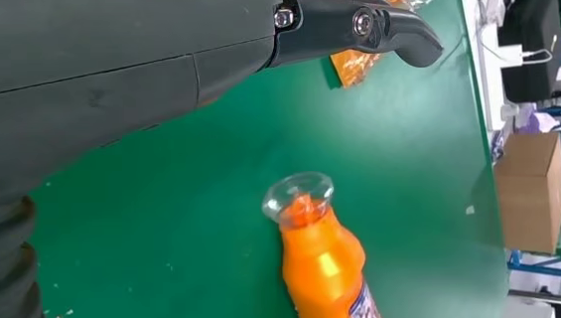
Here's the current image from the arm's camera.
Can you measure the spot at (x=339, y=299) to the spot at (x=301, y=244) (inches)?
Roughly 2.2in

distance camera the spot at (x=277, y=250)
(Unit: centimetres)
Roughly 39.7cm

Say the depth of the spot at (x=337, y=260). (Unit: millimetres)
Roughly 365mm

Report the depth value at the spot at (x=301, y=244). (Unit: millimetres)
Roughly 364mm

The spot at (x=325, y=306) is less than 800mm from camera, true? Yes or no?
Yes

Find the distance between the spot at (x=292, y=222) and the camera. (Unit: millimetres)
Roughly 364mm

